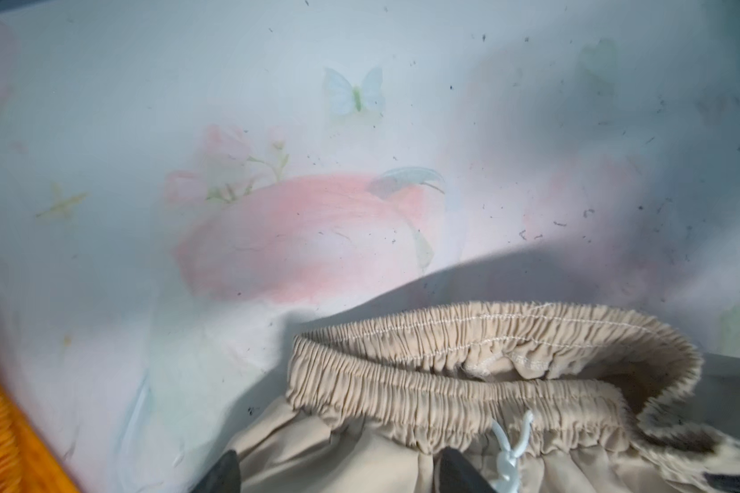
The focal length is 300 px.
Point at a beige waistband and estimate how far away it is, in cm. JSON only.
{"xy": [434, 371], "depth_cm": 19.1}
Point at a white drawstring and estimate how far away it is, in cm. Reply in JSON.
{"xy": [506, 484], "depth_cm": 16.4}
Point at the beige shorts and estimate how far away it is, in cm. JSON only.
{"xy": [401, 386], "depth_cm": 17.5}
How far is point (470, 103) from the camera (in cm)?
21.6
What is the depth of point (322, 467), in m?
0.16
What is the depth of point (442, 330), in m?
0.18
